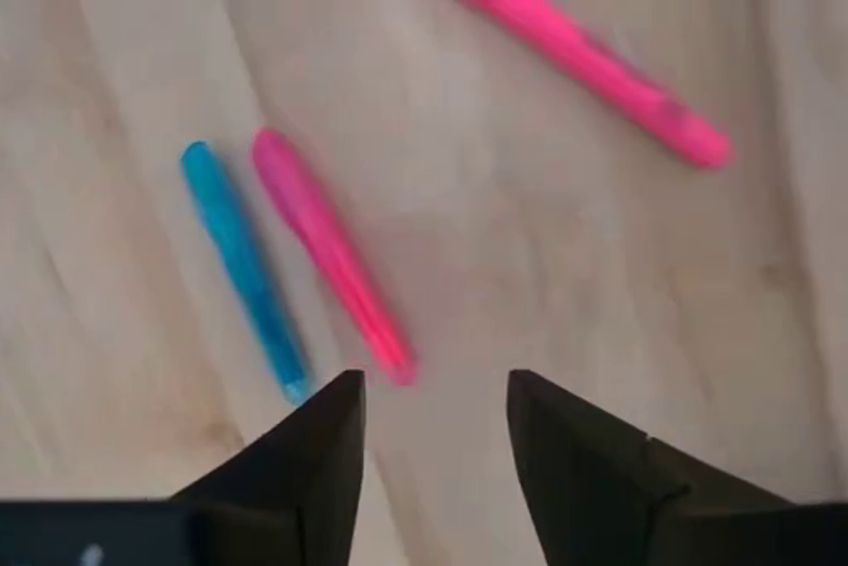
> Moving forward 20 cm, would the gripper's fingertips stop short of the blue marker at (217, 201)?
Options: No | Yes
No
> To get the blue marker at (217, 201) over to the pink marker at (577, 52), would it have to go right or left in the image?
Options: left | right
right
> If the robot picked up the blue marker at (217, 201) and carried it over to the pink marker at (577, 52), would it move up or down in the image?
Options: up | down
up
